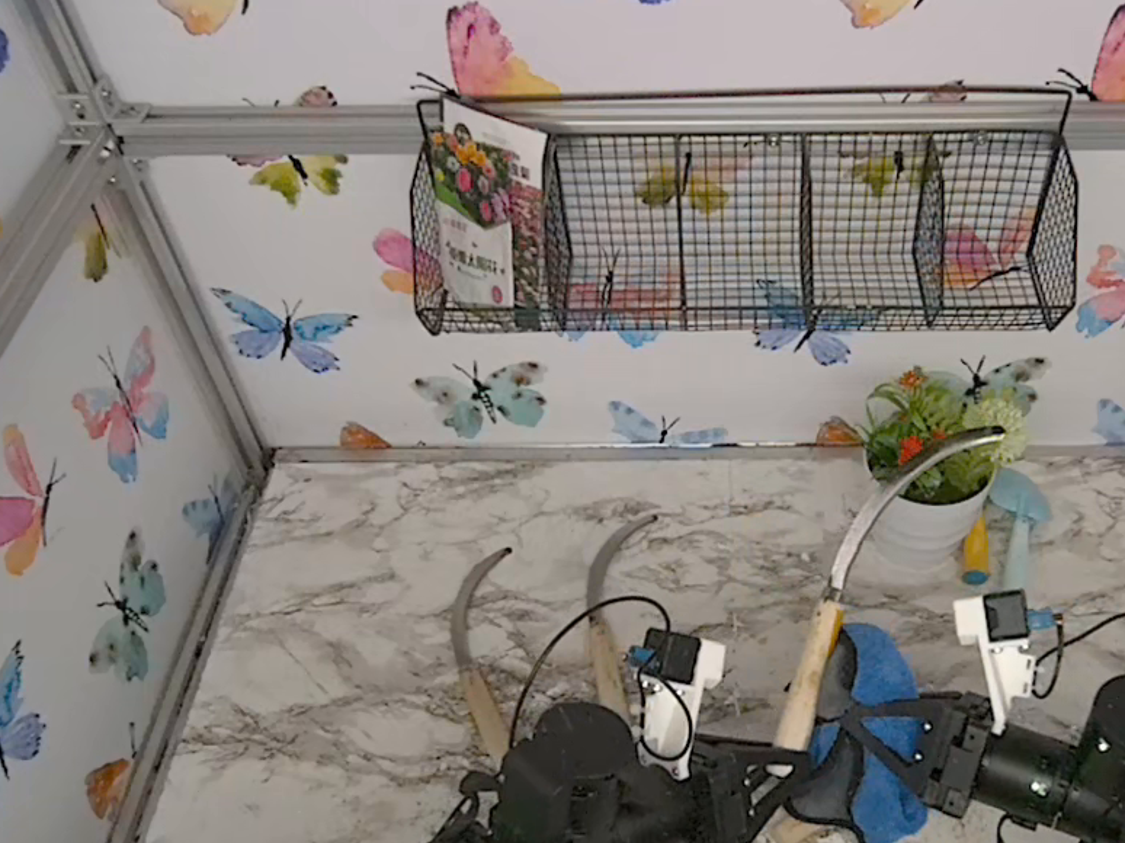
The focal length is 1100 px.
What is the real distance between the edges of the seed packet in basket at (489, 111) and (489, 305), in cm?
15.5
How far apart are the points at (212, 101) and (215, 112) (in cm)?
1.0
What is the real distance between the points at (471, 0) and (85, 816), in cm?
78.4
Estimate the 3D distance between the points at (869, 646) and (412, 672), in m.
0.500
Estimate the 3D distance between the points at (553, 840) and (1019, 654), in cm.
32.2
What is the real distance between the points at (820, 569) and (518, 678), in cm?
32.7
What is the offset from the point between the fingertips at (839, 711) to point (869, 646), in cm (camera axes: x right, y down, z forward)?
2.1, -4.5, 0.1
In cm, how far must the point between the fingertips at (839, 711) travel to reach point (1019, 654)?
12.8
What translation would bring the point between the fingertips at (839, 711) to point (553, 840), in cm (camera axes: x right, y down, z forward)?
-17.6, 5.2, -14.5
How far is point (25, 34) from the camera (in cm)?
86.4
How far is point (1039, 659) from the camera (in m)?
0.719
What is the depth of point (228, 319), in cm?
112.7
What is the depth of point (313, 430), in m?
1.249
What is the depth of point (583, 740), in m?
0.616
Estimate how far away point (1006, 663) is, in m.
0.719
